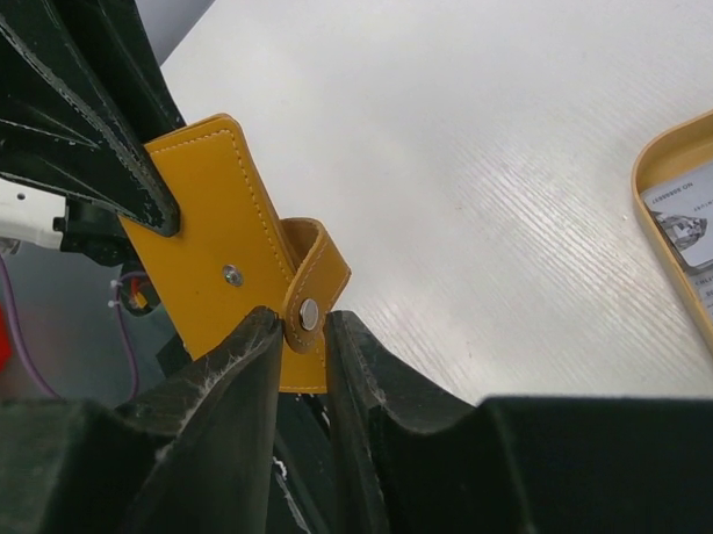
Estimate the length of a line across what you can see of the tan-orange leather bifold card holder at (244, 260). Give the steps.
Real size ≈ 10.3 cm
Opposite edges: (173, 132), (311, 391)
Size in the image = √((311 - 173)² + (391 - 132)²) = 293 px
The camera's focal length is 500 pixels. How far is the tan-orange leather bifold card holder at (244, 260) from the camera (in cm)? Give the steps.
Depth = focal length × real size / size in the image = 500 × 10.3 / 293 = 17.6 cm
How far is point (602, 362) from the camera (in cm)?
35.0
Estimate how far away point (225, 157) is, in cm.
15.5
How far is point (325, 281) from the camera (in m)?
0.160
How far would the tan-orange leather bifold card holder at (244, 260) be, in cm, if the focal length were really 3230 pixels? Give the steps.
Depth = focal length × real size / size in the image = 3230 × 10.3 / 293 = 113.5 cm
